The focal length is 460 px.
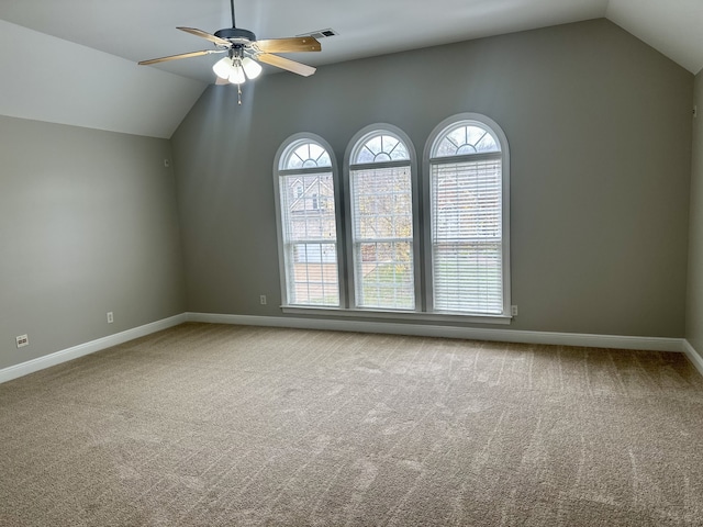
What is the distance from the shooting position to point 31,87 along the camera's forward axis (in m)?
4.20

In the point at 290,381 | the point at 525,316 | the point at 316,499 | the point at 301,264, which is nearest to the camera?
the point at 316,499

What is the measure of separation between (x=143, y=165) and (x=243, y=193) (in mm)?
1305

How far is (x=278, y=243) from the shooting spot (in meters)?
5.70

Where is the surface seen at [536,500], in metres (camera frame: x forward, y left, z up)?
(2.24, -0.90, -1.15)

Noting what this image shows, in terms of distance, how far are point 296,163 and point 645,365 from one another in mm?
4125

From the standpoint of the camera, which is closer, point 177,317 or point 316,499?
point 316,499

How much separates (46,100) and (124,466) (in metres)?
3.62

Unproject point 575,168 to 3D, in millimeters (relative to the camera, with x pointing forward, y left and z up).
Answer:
(4336, -2105, 895)

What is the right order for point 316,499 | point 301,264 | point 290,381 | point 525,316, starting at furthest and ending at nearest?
point 301,264
point 525,316
point 290,381
point 316,499

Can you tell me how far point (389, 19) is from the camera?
397 cm

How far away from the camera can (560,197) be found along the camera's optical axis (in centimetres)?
441

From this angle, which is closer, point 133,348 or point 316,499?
point 316,499

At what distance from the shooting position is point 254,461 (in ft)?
8.90

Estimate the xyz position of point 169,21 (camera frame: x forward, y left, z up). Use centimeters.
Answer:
(380, 150, 200)

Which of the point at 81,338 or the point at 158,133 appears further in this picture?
the point at 158,133

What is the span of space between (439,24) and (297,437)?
365cm

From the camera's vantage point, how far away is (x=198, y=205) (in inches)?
241

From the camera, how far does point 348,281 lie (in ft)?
17.8

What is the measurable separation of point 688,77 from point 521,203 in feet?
5.47

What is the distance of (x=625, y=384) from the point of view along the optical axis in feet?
11.6

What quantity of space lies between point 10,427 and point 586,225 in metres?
5.04

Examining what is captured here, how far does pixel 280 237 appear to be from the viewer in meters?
5.68
